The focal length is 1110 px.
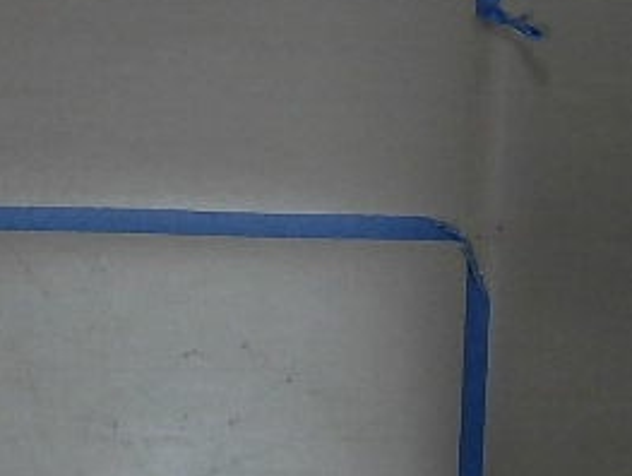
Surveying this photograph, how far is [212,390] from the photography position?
0.468 meters

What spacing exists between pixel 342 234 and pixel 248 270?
4.2 cm

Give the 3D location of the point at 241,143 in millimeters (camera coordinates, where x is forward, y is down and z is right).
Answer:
(461, -38, -30)

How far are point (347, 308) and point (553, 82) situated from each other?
124 mm

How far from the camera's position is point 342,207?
0.459 meters

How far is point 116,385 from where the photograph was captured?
1.547 ft

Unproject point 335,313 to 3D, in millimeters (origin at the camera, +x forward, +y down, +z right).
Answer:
(462, 31, 8)

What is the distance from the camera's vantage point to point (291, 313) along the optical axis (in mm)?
463

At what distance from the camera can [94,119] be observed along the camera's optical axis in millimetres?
466

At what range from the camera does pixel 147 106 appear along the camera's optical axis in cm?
46.4

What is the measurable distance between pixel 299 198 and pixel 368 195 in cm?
2.9

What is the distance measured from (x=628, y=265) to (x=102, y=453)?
0.234 metres

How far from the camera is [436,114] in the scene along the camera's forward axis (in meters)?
0.453

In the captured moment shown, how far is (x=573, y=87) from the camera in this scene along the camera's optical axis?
44.8cm

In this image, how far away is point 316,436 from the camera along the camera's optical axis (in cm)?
46.5

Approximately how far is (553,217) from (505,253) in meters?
0.024

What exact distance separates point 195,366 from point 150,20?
0.467 ft

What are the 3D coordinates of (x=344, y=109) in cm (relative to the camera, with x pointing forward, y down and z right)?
(45.6, -5.2, 1.2)
